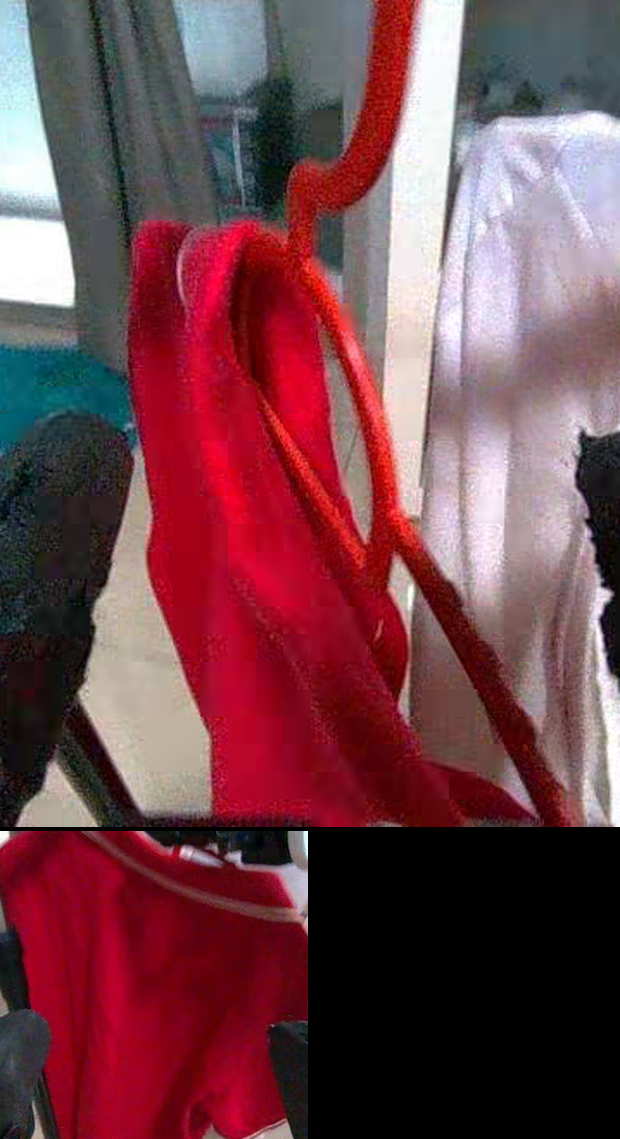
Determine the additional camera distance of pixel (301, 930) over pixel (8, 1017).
About 9.2 inches

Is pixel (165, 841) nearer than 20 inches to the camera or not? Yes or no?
Yes

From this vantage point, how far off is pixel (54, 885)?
About 14.3 inches

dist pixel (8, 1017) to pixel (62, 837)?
About 11.9 inches

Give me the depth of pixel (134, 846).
About 12.3 inches

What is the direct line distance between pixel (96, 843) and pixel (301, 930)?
About 7.9 inches

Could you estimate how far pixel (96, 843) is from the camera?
About 13.0 inches

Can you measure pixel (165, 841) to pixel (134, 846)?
About 1.1 inches

